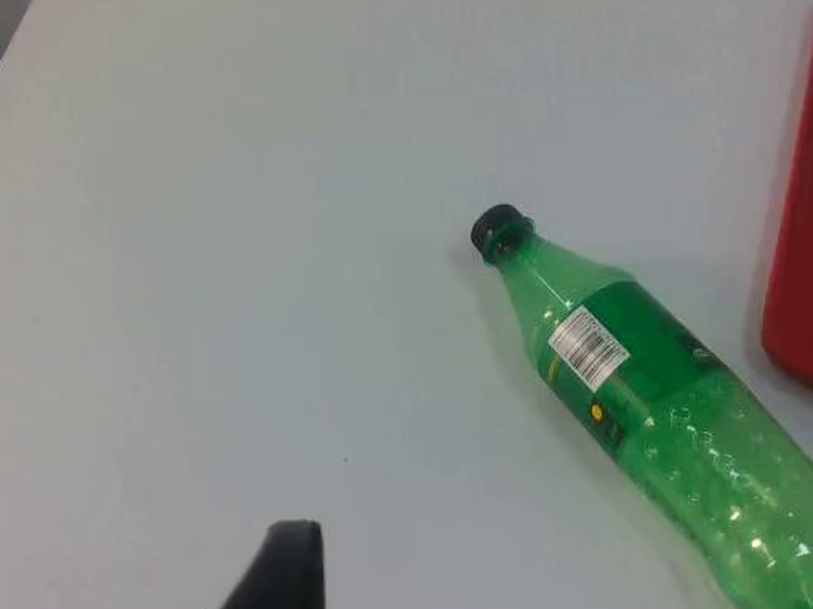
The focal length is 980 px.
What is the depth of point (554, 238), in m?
0.533
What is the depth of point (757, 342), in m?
0.482
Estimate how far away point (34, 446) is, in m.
0.462
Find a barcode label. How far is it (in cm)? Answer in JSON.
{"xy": [578, 341], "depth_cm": 41.8}
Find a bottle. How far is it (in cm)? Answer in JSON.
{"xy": [679, 421], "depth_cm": 38.2}
